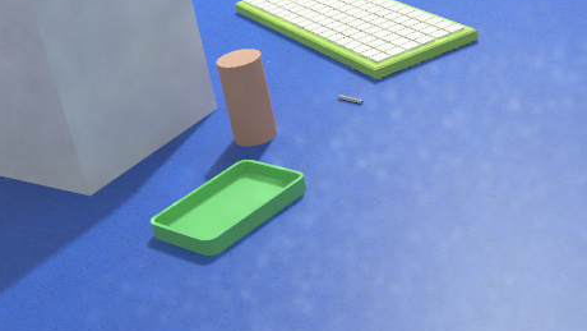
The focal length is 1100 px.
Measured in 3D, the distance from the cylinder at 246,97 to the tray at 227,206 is 0.135 m.
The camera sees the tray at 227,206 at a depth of 0.984 m.
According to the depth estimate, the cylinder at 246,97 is 1.071 m from the camera.
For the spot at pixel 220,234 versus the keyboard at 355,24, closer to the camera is the spot at pixel 220,234.
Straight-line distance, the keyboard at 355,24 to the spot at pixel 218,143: 0.272 m.
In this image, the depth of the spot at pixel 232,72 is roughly 1.059 m.
